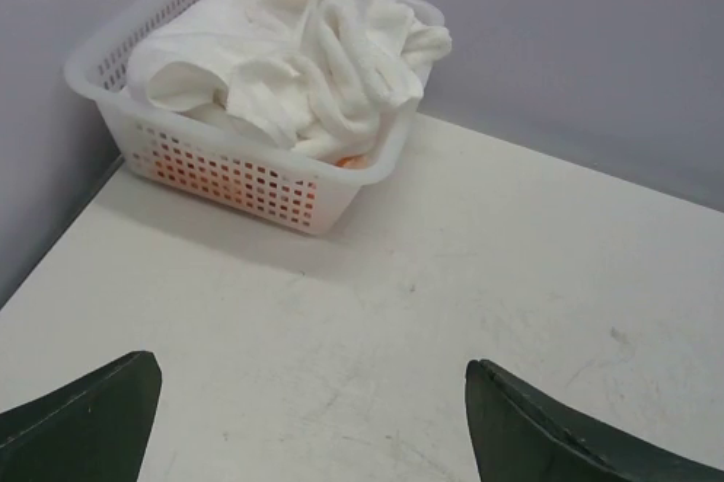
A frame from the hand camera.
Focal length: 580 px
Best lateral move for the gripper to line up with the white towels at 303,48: left.
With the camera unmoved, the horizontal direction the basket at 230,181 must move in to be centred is right.
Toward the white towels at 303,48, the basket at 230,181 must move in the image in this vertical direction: up.
